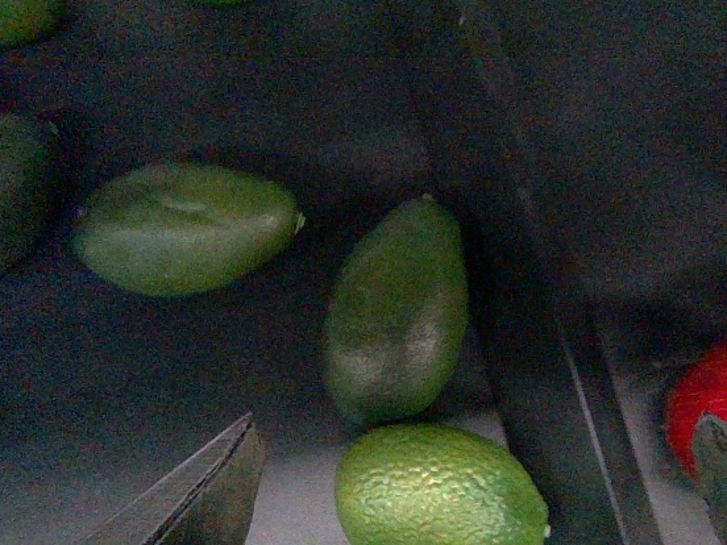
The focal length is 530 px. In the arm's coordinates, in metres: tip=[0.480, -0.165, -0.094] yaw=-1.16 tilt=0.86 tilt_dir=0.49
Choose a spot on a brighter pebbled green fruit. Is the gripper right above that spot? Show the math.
Brighter pebbled green fruit: pixel (443, 502)
Where the gripper would land: (464, 457)
Error right in the picture ~ -0.008 m
Error up in the picture ~ -0.015 m
Picture right, in the arm's axes = (cos(yaw), sin(yaw)) = (cos(-1.16), sin(-1.16)) = (0.399, -0.917)
Picture up, in the arm's axes = (-sin(yaw), cos(yaw)) = (0.917, 0.399)
Move = error right * picture right + error up * picture up = -0.008 * (0.399, -0.917) + (-0.015) * (0.917, 0.399) = (-0.017, 0.001) m
Target = tip + move = (0.480, -0.165) + (-0.017, 0.001) = (0.463, -0.164) m
Distance to move = sqrt((-0.017)**2 + 0.001**2) = 0.017 m
Lined up (within 0.02 m)? 0.017 < 0.02, so yes
